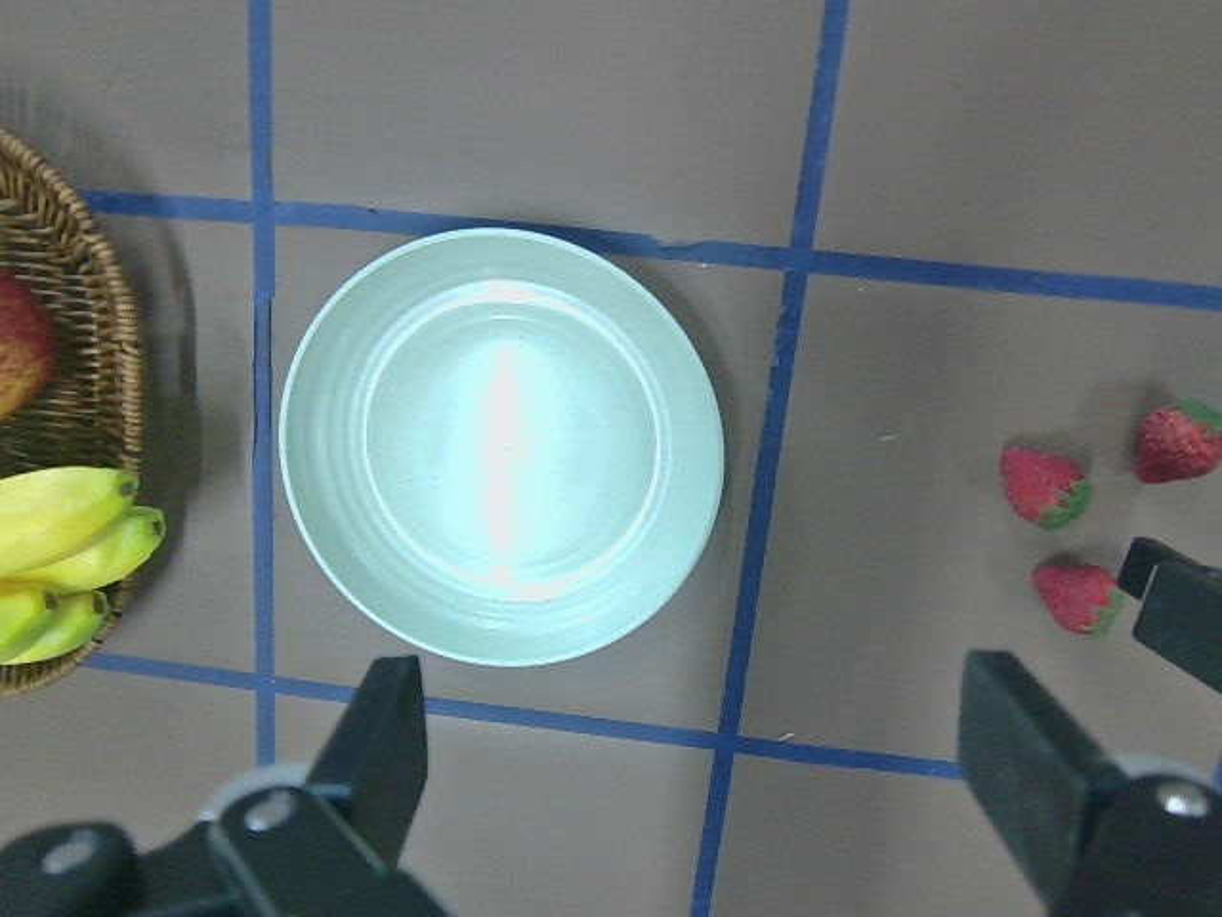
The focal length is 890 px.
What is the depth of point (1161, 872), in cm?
8.7
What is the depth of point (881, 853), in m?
0.455
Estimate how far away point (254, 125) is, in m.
0.389
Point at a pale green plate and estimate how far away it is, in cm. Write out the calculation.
Location: (503, 447)
Edge pixels: (281, 447), (722, 447)
Size in the image = 722 - 281 = 441 px
True size ~ 19.6 cm
Depth = focal length * true size / size in the image = 890 * 19.6 / 441 = 39.6 cm
